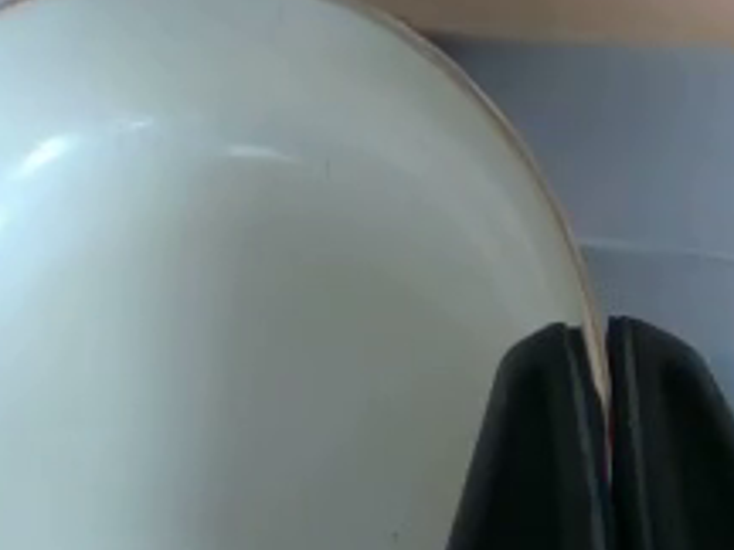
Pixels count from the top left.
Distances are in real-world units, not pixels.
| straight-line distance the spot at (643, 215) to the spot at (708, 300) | 30.1 centimeters |
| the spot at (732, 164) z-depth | 55.7 centimeters |
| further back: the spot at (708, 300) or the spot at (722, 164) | The spot at (708, 300) |
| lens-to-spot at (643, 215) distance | 57.4 centimeters |
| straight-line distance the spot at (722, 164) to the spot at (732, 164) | 0.5 centimeters |
